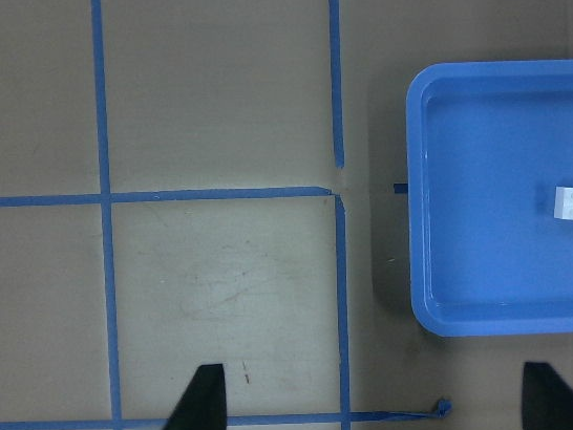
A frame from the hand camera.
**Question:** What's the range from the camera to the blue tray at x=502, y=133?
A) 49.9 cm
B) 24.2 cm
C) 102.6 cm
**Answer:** A

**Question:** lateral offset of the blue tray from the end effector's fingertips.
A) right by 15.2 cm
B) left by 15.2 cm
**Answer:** A

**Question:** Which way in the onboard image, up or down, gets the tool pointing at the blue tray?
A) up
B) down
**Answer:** A

